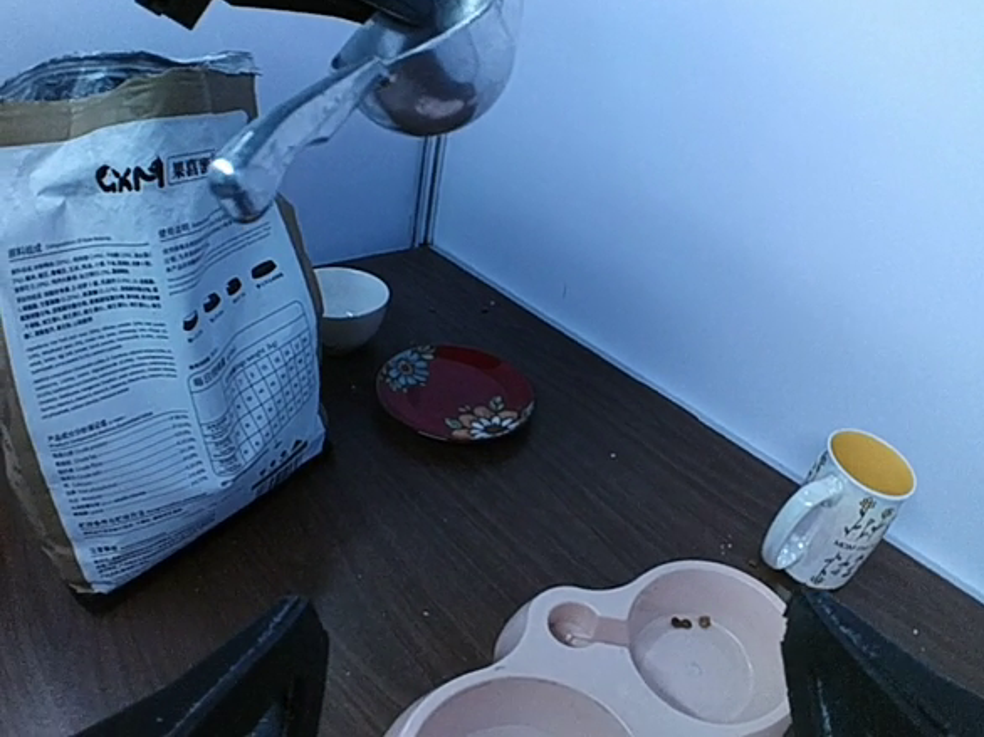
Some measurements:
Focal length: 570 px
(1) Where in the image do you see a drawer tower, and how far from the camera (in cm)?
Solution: I don't see the drawer tower anywhere in the frame.
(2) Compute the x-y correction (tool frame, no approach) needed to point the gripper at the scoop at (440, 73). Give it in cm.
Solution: You'd go 3.1 cm to the left and 9.4 cm up.
